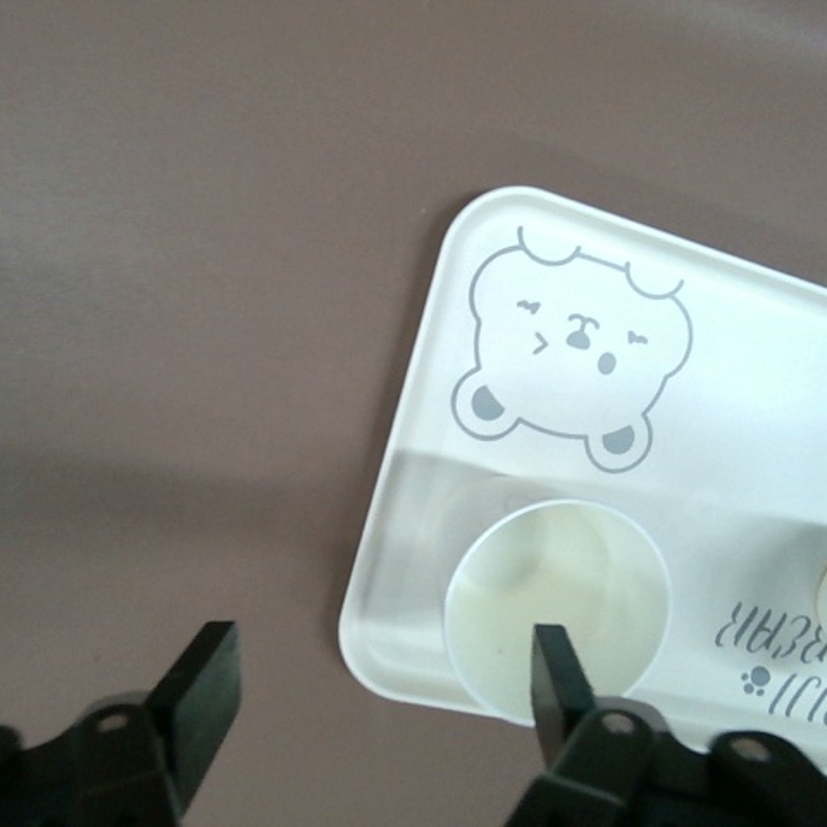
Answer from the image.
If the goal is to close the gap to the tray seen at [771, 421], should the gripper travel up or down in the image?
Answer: Up
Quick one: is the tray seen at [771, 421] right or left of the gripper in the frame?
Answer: Right
